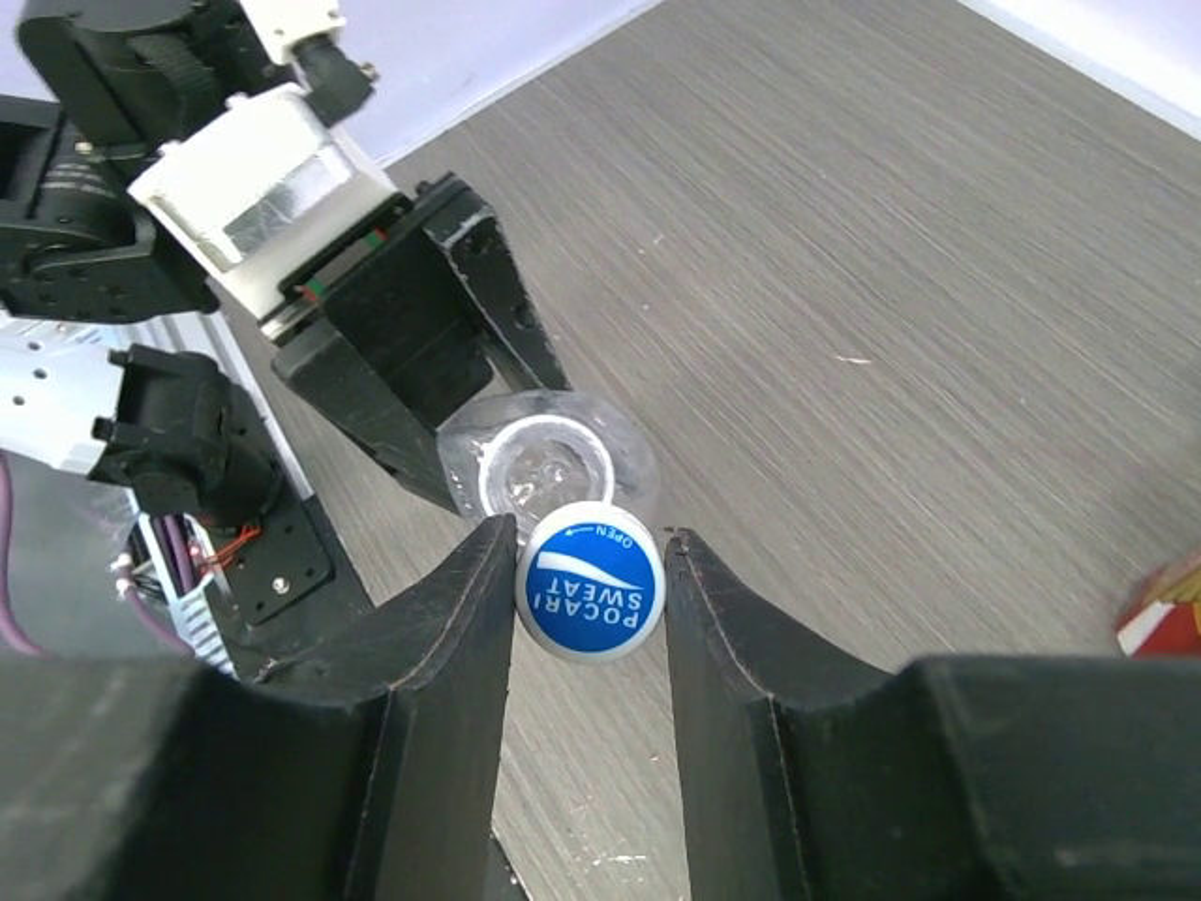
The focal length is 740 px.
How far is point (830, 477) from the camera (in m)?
0.488
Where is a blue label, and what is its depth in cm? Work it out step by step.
Position in the image: (590, 582)
Edges: (591, 524), (591, 652)
Apparent size = 652 - 524 = 128 px
Physical size ~ 2.3 cm
Depth = focal length * physical size / apparent size = 740 * 2.3 / 128 = 13.3 cm
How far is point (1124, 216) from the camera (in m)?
0.536
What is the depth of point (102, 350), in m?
0.415
